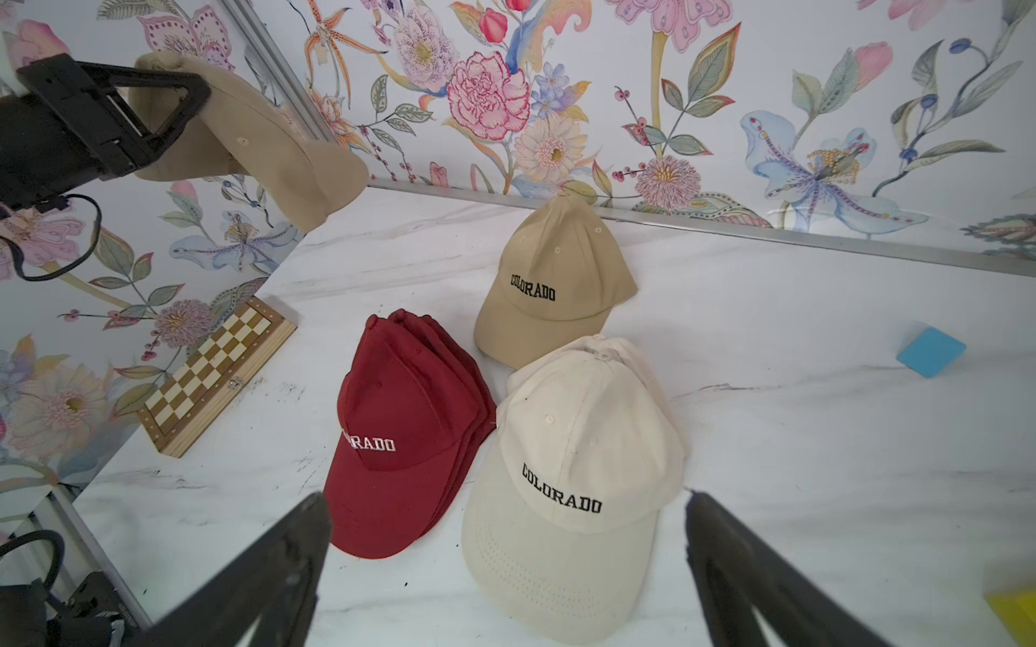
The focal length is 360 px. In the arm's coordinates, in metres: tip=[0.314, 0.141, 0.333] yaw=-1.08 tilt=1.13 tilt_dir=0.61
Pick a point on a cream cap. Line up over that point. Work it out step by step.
Cream cap: at (567, 465)
Spot straight below the gripper: (587, 582)
Offset right in the picture ≈ -0.003 m
Offset up in the picture ≈ 0.074 m
Picture right, in the arm's axes = (cos(yaw), sin(yaw)) = (cos(-1.08), sin(-1.08)) = (0.471, -0.882)
Picture up, in the arm's axes = (-sin(yaw), cos(yaw)) = (0.882, 0.471)
Move = offset right · picture right + offset up · picture up = -0.003 · (0.471, -0.882) + 0.074 · (0.882, 0.471) = (0.064, 0.037) m
New position = tip + move = (0.314, 0.141) + (0.064, 0.037) = (0.378, 0.178) m
Distance to move = √(0.064² + 0.037²) = 0.074 m
Already lined up (within 0.02 m)? 0.074 ≥ 0.02, so no
